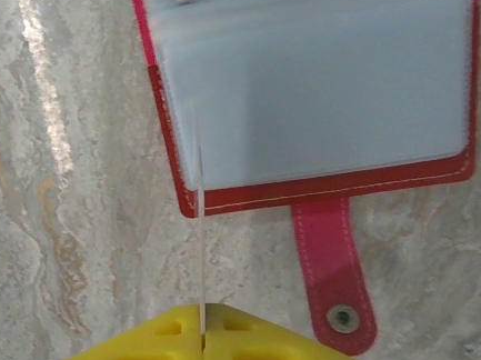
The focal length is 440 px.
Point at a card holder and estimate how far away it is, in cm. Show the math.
Pixel: (321, 72)
Edges: (147, 55), (476, 55)
Size in pixels = 476 − 147 = 329 px
True size ≈ 10.5 cm
Distance = focal length × true size ÷ size in pixels = 440 × 10.5 ÷ 329 = 14.0 cm
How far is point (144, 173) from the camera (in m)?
0.164
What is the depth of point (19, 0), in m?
0.143
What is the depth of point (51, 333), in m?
0.199
